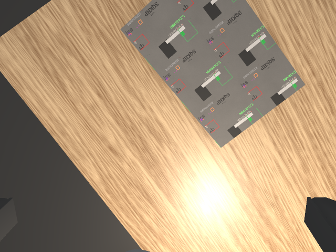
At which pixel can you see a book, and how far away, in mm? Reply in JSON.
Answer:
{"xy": [214, 61], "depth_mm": 358}

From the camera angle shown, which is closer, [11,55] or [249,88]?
[249,88]

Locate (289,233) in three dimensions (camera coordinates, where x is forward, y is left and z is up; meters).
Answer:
(0.453, -0.195, -0.172)

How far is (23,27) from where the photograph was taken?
0.38 meters

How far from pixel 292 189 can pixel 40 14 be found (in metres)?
0.43

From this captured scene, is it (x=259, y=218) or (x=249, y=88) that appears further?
(x=259, y=218)

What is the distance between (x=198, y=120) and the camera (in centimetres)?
38.2

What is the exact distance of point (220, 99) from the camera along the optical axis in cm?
37.2

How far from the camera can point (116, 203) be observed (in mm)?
454

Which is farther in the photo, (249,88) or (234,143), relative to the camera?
(234,143)

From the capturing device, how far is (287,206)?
0.44m

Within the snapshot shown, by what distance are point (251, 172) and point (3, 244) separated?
41.6 cm

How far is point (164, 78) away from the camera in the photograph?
0.37m

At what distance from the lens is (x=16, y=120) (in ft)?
1.39

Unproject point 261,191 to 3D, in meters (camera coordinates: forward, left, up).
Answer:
(0.434, -0.143, -0.101)

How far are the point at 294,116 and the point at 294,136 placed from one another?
0.096 ft

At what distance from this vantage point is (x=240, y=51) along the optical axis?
1.157ft

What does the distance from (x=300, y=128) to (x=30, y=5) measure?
393mm
